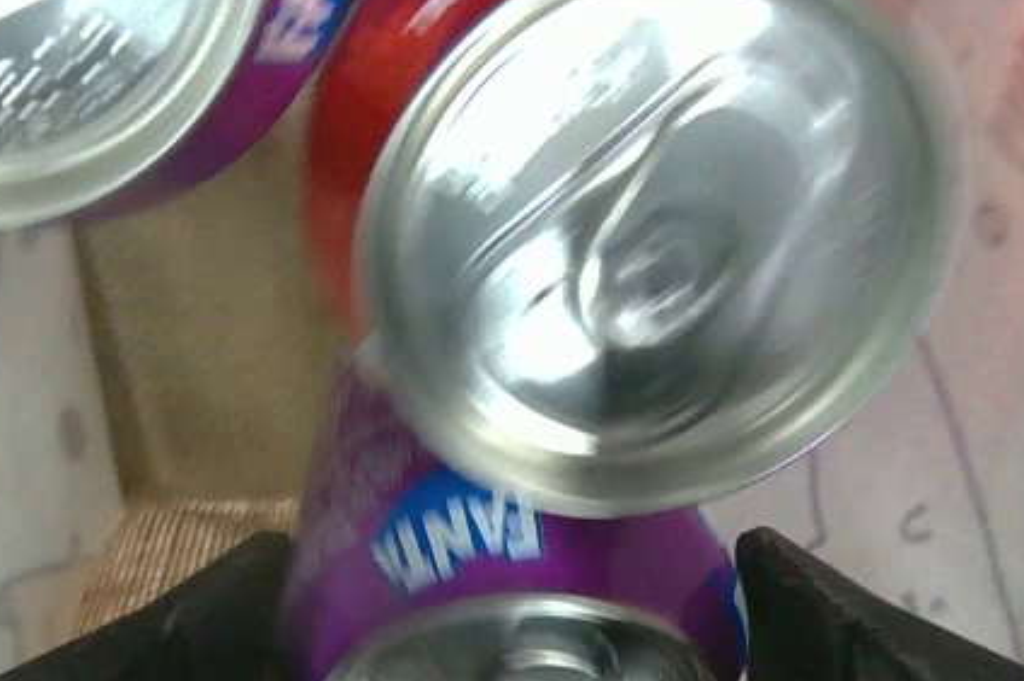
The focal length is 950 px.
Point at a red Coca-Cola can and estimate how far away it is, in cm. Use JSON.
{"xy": [636, 92], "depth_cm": 7.6}
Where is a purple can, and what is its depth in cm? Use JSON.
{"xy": [508, 674], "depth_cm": 10.6}
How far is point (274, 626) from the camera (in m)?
0.12
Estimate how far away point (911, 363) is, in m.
0.24
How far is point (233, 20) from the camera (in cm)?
7.1
